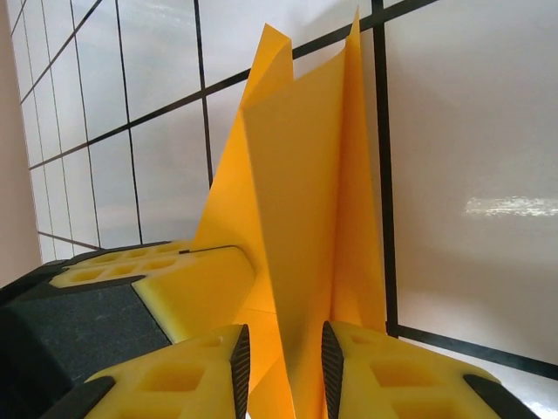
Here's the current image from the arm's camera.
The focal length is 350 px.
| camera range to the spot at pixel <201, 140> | 18.4 centimeters |
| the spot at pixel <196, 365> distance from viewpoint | 7.0 centimeters |
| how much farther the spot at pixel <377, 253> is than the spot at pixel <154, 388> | 4.6 centimeters |
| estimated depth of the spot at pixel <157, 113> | 21.7 centimeters |
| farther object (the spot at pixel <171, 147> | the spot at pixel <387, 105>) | the spot at pixel <171, 147> |
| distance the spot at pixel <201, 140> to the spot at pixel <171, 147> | 3.4 centimeters |
